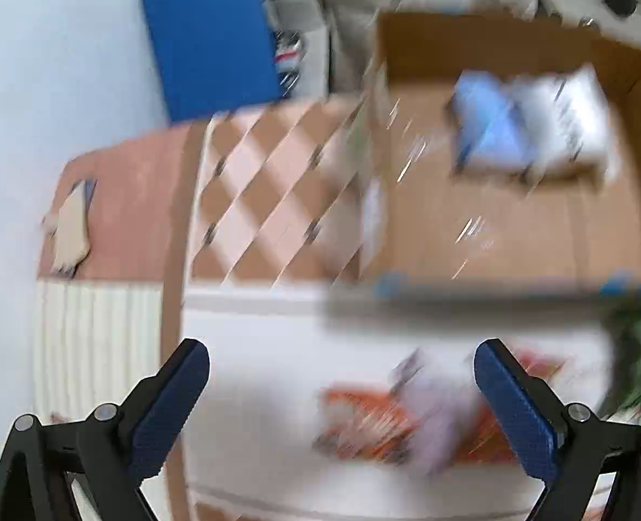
the surface at (394, 117) z distance from camera: 33 cm
Euclidean distance the surface at (115, 265) to the surface at (563, 58): 59 cm
far object the surface at (563, 58) vs the surface at (115, 265): the surface at (115, 265)
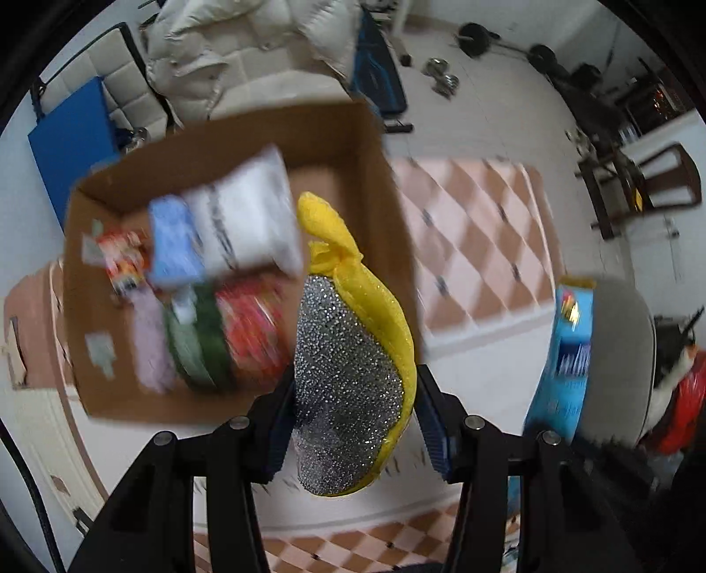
the surface at (531, 334) z distance from camera: 32 cm
Euclidean distance the surface at (578, 377) to the surface at (531, 334): 27 cm
far object the surface at (320, 471) vs the surface at (136, 299): the surface at (136, 299)
